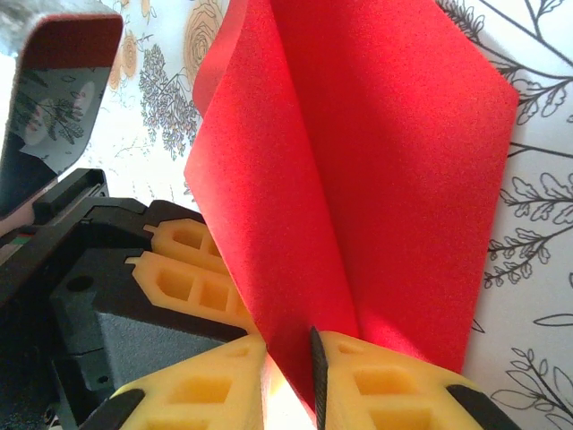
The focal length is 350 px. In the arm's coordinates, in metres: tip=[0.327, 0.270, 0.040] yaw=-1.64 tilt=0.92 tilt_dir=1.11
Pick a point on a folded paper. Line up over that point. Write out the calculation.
Folded paper: pixel (358, 178)
Spot straight below the gripper: (293, 348)
Gap right in the image ≈ 0.003 m
Gap up in the image ≈ 0.044 m
Image right, in the arm's axes = (cos(yaw), sin(yaw)) = (cos(-1.64), sin(-1.64)) = (-0.069, -0.998)
Image up, in the arm's axes = (-sin(yaw), cos(yaw)) = (0.998, -0.069)
Move = gap right * image right + gap up * image up = 0.003 * (-0.069, -0.998) + 0.044 * (0.998, -0.069) = (0.044, -0.006) m
New position = tip + move = (0.327, 0.270) + (0.044, -0.006) = (0.371, 0.264) m
Length of the move = sqrt(0.044^2 + (-0.006)^2) = 0.044 m
Lined up before moving (within 0.02 m)? 0.044 >= 0.02, so no
